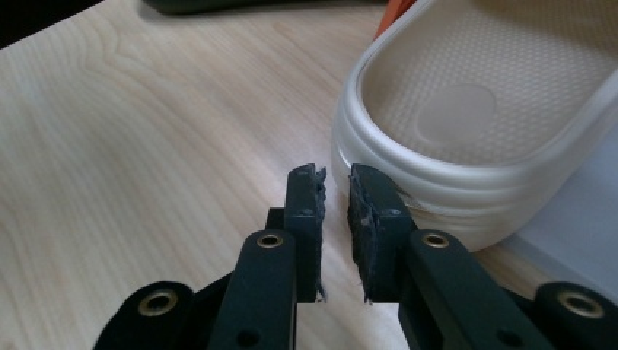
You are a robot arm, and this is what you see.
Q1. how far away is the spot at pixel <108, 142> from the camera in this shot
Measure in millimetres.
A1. 198 millimetres.

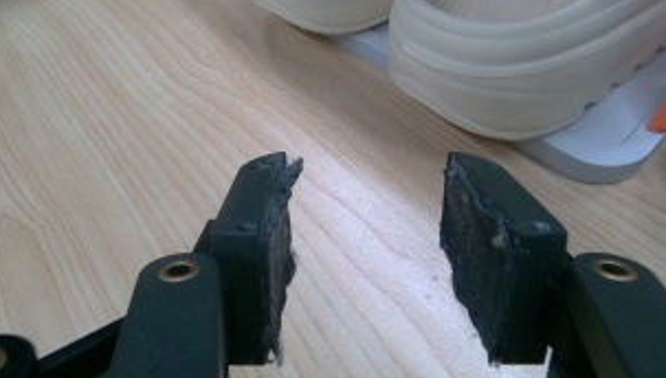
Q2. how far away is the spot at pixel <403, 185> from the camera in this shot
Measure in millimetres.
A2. 206 millimetres.

